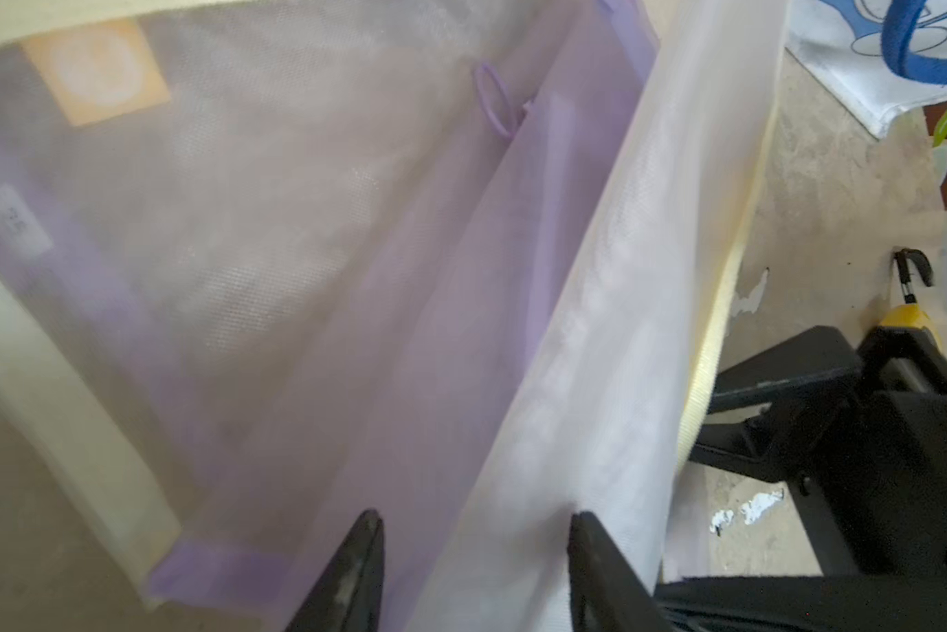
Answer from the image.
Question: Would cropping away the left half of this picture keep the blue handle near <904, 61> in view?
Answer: yes

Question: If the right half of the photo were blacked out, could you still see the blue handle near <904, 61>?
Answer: no

